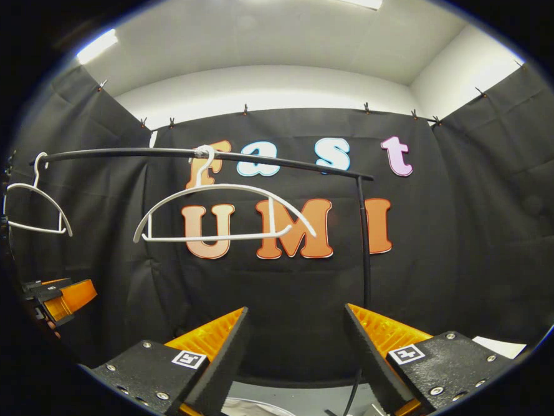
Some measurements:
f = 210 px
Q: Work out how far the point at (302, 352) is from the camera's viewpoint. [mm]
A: 772
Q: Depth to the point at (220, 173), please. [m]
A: 1.168
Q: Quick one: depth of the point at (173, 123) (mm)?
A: 1246
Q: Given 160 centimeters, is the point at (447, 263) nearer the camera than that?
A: Yep.
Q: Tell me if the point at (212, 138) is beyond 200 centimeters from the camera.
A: Nope.
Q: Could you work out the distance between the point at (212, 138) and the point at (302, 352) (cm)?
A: 150.1
